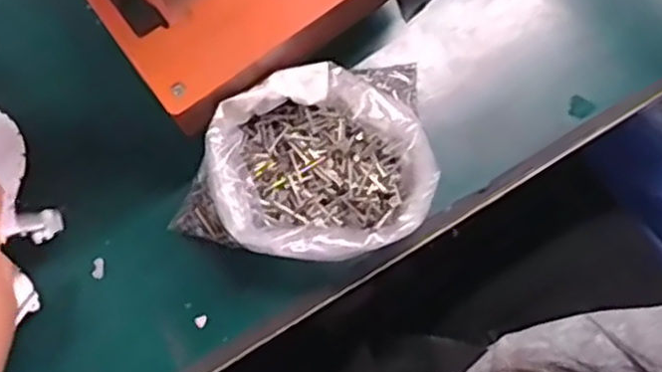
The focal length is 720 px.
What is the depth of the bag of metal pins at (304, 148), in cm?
38.4
